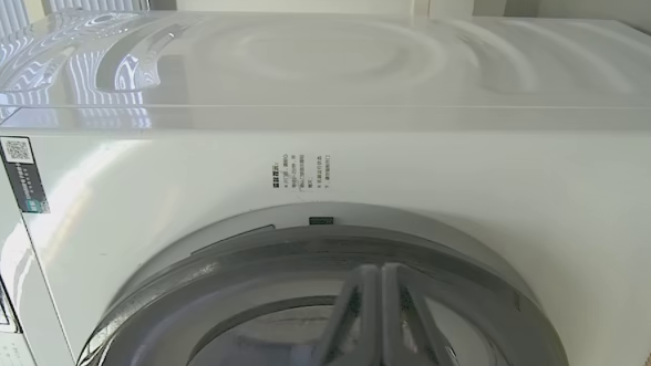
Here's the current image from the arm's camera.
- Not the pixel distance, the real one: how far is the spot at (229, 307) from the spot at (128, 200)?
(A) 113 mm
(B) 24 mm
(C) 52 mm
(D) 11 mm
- A
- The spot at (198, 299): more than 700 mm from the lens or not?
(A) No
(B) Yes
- A
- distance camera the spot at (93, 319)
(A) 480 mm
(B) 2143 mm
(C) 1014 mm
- A
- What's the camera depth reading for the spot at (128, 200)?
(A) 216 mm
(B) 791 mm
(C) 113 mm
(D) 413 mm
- D
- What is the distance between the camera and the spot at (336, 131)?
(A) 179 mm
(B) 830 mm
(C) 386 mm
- C
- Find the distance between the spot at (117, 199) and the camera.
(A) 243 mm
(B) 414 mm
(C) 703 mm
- B
